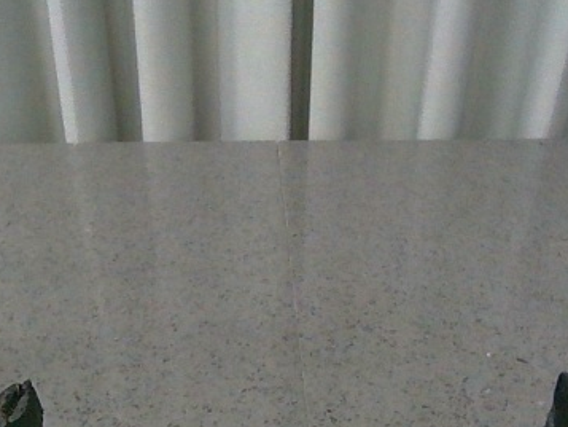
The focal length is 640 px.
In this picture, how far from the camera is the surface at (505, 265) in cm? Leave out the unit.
44.7
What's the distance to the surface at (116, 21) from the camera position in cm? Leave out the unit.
64.7
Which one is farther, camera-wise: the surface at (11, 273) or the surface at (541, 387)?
surface at (11, 273)
